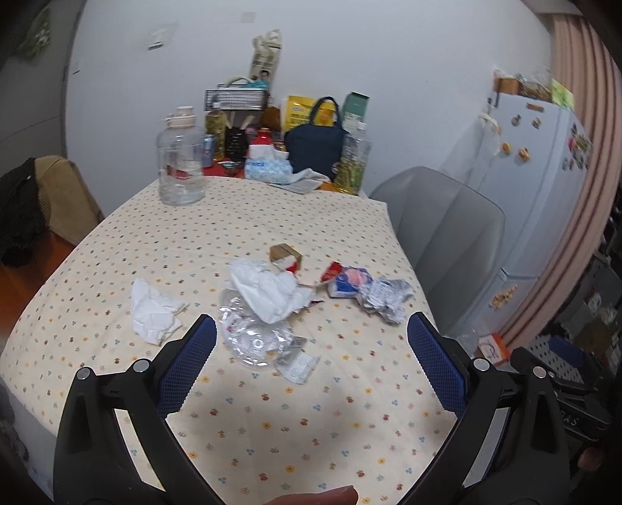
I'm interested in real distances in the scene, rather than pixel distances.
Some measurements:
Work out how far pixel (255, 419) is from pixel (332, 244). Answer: It's about 349 mm.
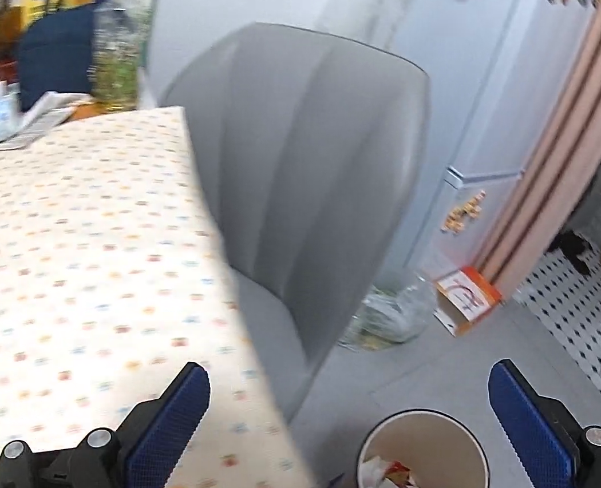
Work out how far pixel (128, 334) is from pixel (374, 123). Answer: It's about 395 mm.
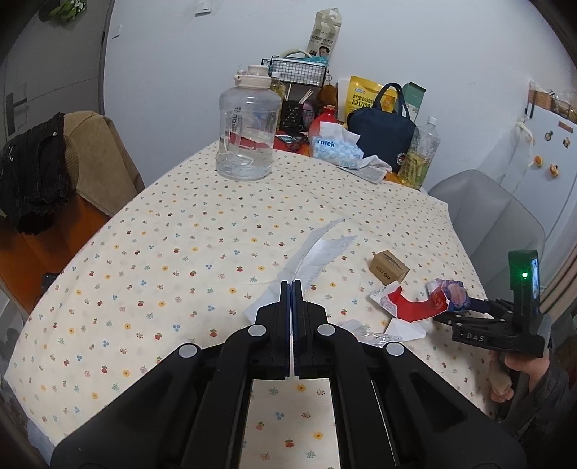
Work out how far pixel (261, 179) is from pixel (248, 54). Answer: It's about 772 mm.
